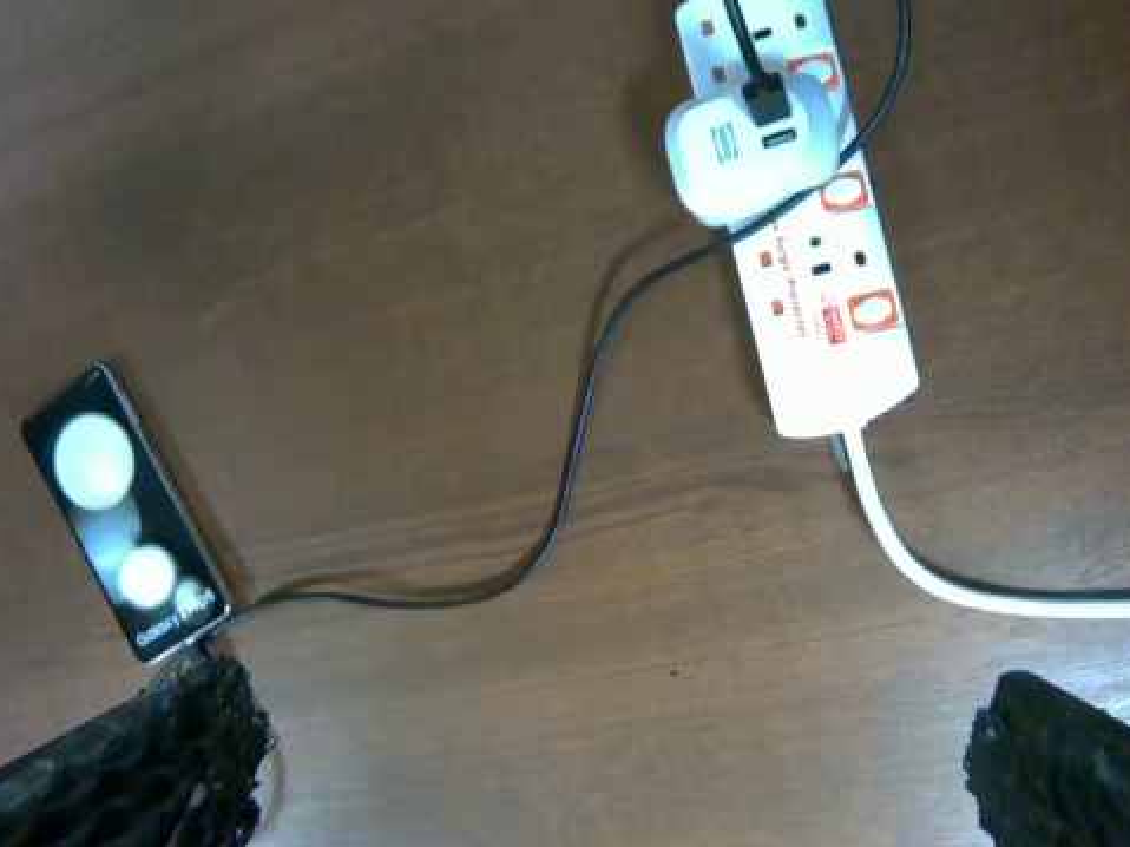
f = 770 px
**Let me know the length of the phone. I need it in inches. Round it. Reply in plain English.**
6 inches.

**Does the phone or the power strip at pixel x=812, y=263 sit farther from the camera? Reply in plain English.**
The phone is further away.

